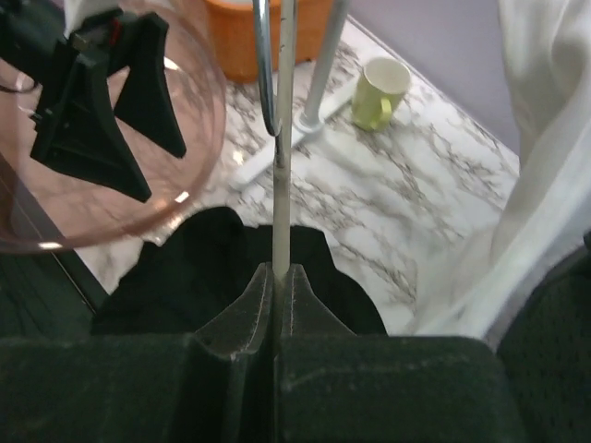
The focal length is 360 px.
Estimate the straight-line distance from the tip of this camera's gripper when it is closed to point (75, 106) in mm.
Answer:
205

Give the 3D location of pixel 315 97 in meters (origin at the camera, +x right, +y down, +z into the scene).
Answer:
(0.027, -0.199, 0.571)

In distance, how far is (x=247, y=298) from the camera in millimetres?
104

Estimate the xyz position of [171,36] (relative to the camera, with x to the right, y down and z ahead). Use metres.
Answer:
(-0.242, -0.357, 0.686)

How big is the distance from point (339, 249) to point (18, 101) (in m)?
0.58

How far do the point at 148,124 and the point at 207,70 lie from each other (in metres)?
0.38

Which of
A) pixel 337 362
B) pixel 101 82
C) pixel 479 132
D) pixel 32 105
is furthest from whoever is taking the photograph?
pixel 479 132

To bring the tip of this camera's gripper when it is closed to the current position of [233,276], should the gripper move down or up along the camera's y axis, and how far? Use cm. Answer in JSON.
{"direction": "down", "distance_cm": 4.3}

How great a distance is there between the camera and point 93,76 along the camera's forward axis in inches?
8.98

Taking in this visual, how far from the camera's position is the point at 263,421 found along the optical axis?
7.5cm

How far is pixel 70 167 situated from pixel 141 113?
0.10 m

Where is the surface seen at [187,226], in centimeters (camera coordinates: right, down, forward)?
(-12.8, 0.4, 42.2)

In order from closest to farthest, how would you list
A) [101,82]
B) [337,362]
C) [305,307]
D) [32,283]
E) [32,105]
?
[337,362] → [305,307] → [101,82] → [32,283] → [32,105]

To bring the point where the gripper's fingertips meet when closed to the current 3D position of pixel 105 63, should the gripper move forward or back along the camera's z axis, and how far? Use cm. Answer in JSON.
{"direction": "forward", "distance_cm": 8.5}

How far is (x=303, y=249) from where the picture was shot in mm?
480

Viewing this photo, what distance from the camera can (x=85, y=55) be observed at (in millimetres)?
222

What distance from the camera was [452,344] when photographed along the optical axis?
0.111ft

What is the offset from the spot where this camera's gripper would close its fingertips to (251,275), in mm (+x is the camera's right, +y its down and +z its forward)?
(-48, 42, 278)

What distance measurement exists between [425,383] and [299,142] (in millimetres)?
626

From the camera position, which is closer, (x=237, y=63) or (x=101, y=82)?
(x=101, y=82)

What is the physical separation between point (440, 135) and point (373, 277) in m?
0.33

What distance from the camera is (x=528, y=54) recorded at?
0.610 feet

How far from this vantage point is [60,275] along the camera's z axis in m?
0.50

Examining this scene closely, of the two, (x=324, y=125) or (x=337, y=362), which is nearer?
(x=337, y=362)

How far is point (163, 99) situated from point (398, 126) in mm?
483

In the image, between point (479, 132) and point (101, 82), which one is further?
point (479, 132)

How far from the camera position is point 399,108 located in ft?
2.34
